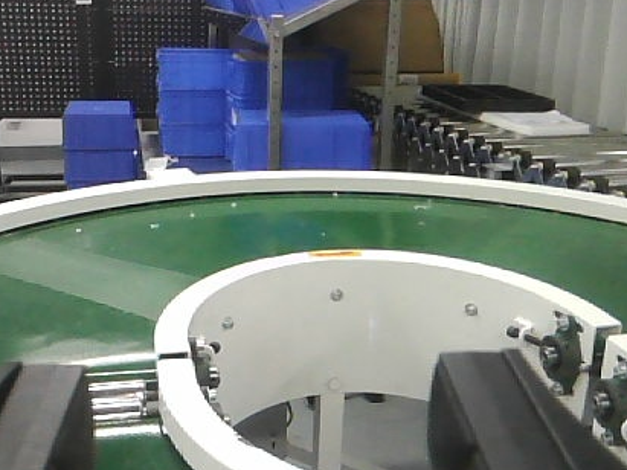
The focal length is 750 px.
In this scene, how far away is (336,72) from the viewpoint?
11.206 ft

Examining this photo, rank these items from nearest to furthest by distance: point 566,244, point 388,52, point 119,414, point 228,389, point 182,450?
point 182,450 → point 119,414 → point 228,389 → point 566,244 → point 388,52

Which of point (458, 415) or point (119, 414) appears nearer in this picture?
point (458, 415)

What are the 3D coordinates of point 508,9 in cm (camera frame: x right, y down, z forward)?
(91.2, -105.7, 358.4)

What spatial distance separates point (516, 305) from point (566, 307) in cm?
8.4

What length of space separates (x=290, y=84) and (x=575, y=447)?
3.225 m

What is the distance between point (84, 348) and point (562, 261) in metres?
0.810

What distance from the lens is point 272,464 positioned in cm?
65.2

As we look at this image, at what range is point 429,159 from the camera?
287.8cm

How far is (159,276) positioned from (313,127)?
149.1 cm

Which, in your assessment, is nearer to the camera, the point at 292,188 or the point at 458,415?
the point at 458,415

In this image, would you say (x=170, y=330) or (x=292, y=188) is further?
(x=292, y=188)

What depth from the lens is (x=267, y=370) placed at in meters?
1.148

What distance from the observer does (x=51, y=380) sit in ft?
0.370

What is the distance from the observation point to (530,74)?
3.448 meters

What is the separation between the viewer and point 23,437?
0.326ft

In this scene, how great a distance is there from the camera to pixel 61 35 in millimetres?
4309

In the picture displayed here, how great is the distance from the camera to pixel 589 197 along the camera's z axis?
5.195 ft

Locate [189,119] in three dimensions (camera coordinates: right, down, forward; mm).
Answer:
(-600, -560, 3615)

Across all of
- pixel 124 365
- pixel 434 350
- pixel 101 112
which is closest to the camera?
pixel 124 365

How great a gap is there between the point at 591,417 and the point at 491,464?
93.2 centimetres

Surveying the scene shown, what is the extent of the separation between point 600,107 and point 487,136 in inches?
25.35

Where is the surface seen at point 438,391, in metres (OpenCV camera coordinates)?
(0.021, 0.026, 0.129)
